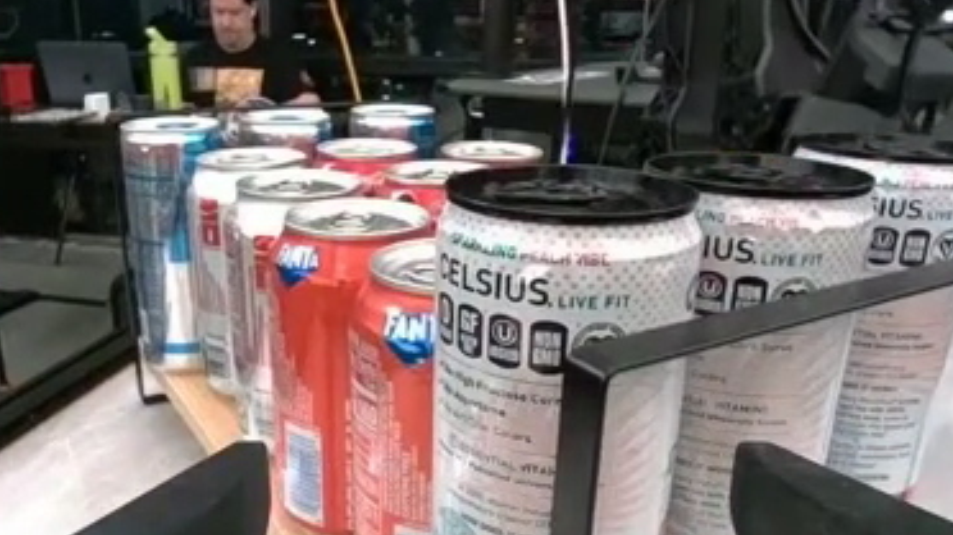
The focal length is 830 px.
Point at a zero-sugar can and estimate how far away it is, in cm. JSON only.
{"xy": [393, 323], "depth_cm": 22.9}
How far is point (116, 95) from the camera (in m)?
2.201
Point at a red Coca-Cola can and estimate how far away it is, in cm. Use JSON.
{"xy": [336, 231], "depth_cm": 28.2}
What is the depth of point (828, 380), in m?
0.203
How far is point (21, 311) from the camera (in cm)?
295.2
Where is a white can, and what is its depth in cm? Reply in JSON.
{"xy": [933, 180], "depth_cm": 23.1}
